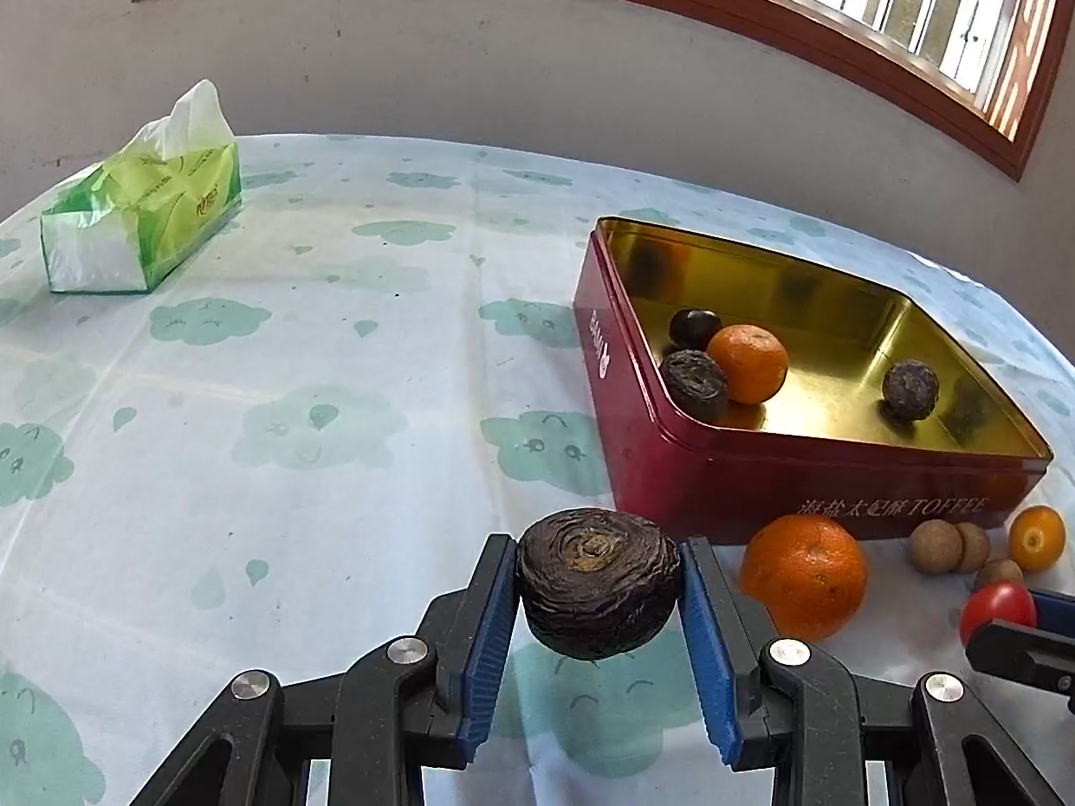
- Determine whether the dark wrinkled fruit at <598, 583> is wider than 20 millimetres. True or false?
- true
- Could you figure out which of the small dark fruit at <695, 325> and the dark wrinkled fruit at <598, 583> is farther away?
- That's the small dark fruit.
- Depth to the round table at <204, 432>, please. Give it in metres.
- 0.160 metres.
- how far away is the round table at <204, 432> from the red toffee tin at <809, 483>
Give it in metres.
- Estimated: 0.219 metres.
